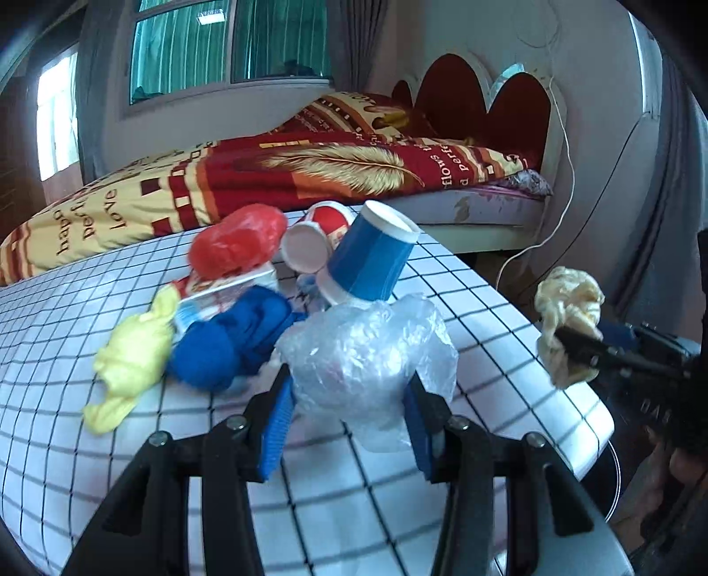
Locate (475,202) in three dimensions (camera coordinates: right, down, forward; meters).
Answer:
(0.357, -0.275, 0.649)

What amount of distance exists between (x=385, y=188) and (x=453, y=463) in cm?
55.2

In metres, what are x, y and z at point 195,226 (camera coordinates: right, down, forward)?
(-0.285, -0.143, 0.441)

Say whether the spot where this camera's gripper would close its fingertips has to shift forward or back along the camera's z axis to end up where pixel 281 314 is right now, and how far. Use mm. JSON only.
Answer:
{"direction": "forward", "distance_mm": 75}

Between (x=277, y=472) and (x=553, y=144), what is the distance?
1.126 m

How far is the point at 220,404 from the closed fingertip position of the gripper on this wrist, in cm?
10.8

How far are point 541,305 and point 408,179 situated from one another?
1.566 feet

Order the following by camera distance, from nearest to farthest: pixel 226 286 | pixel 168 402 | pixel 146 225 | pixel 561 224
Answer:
pixel 168 402, pixel 226 286, pixel 146 225, pixel 561 224

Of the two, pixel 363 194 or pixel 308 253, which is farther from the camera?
pixel 363 194

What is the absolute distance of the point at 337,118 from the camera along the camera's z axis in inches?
46.49

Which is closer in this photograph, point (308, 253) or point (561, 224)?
point (308, 253)

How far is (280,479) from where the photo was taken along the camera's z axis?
0.436 feet

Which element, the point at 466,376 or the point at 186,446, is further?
the point at 466,376

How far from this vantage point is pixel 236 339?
18.0 cm

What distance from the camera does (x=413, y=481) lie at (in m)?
0.132

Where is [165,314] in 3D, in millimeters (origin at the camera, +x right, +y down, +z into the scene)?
(-153, 10, 192)

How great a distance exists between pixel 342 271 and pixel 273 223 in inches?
3.11

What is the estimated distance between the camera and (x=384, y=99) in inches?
47.88

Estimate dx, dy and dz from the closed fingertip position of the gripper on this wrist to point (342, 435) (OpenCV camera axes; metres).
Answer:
(-0.002, 0.051, 0.028)

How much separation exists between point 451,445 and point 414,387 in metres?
0.030

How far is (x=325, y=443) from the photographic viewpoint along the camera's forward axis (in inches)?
6.05

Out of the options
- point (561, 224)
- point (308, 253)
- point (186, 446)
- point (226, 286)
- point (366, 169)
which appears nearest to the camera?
point (186, 446)

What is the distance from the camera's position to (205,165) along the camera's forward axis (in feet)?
1.511

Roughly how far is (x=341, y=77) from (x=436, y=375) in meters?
2.063

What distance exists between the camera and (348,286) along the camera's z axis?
0.221 m

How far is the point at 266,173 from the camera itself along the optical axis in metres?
0.463

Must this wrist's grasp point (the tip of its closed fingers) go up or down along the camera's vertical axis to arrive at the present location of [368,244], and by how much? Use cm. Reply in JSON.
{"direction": "up", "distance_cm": 7.9}
